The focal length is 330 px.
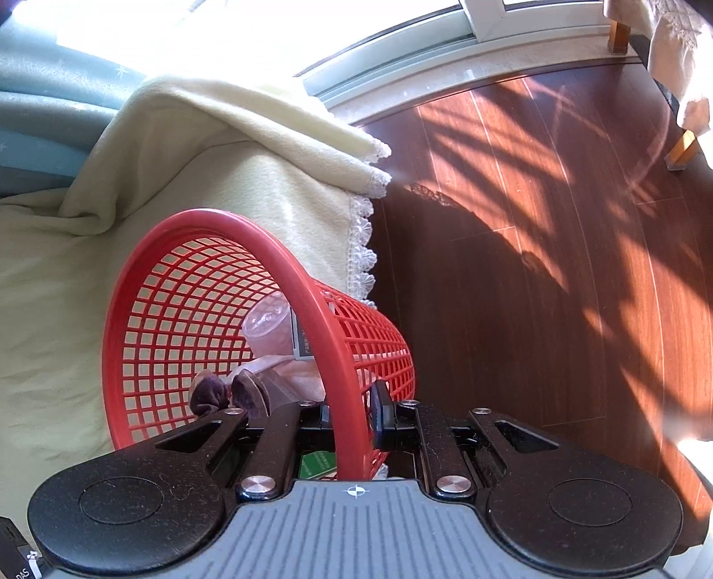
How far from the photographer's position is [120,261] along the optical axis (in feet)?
2.097

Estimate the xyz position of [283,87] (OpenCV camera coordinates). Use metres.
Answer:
(-0.106, -0.404, 0.504)

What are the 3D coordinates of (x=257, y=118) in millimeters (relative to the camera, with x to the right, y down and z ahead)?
(-134, -305, 457)

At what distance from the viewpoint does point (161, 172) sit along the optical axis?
0.473m

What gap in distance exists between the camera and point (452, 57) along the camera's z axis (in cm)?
61.7

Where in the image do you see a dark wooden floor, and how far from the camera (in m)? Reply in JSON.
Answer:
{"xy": [557, 267], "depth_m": 0.553}

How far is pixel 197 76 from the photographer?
0.385m

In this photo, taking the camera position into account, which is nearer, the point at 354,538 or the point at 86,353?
the point at 354,538

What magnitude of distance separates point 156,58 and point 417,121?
2.100 feet

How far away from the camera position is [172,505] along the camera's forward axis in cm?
4.6

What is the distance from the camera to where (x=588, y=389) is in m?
0.508

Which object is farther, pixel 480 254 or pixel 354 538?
pixel 480 254

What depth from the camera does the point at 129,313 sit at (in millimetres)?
168

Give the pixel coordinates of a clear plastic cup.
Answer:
[266,322]

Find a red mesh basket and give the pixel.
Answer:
[187, 321]

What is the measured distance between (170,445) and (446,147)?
2.551 feet

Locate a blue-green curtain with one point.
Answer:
[49,116]

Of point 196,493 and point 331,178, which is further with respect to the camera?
point 331,178

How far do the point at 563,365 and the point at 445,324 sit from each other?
0.888ft

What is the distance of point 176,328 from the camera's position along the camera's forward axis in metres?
0.203

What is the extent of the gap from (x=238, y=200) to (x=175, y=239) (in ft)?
1.140
